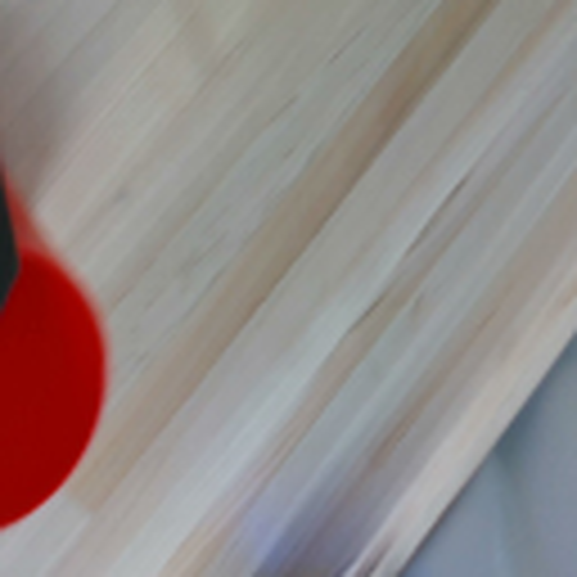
| farther one between the spot at pixel column 236, row 51 and the spot at pixel column 331, row 407 | the spot at pixel column 331, row 407 |
| farther one between the spot at pixel column 15, row 151 and the spot at pixel column 317, row 322 | the spot at pixel column 317, row 322 |
| farther one between the spot at pixel column 214, row 218 and the spot at pixel column 191, row 444 | the spot at pixel column 191, row 444 |
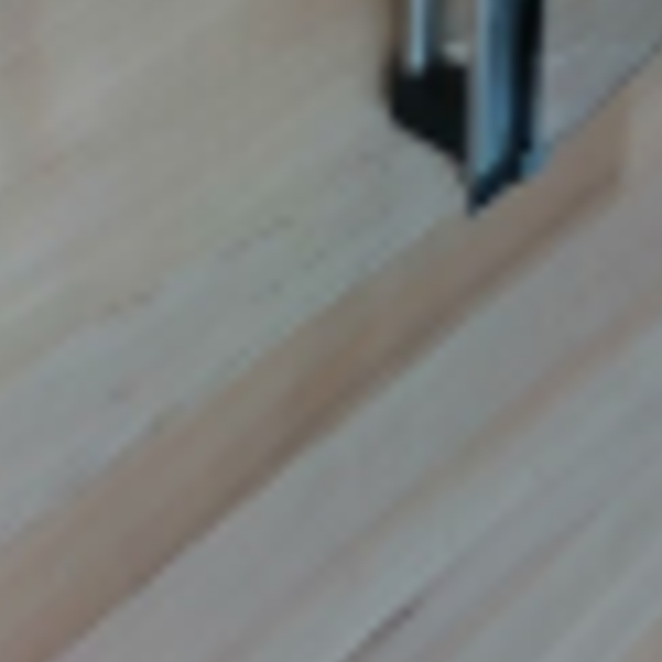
| farther one between the spot at pixel column 157, row 450 and the spot at pixel column 558, row 428 | the spot at pixel column 558, row 428 |
| farther one between the spot at pixel column 298, row 103 and the spot at pixel column 92, row 70 | the spot at pixel column 298, row 103 |
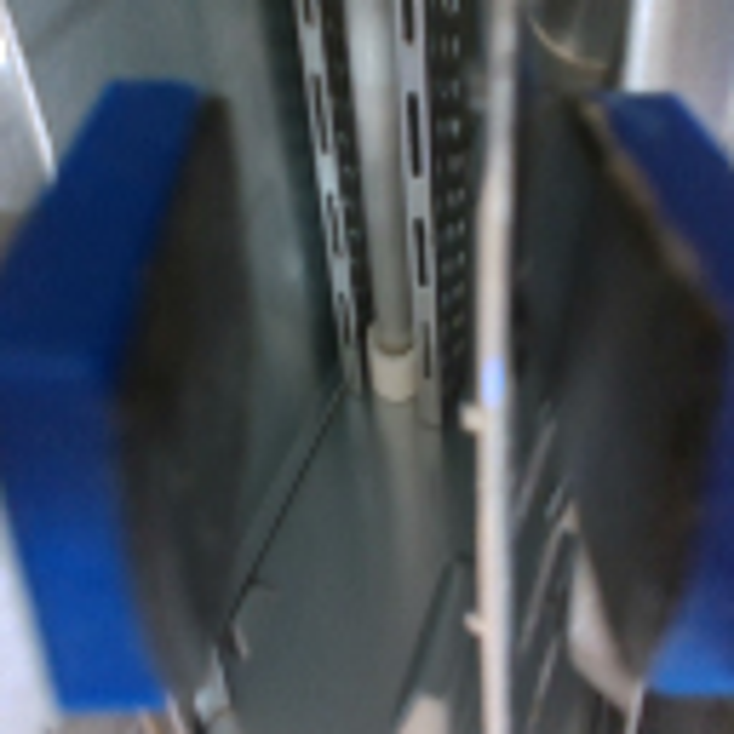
| farther one between the spot at pixel column 289, row 157 and the spot at pixel column 364, row 387 | the spot at pixel column 364, row 387 |
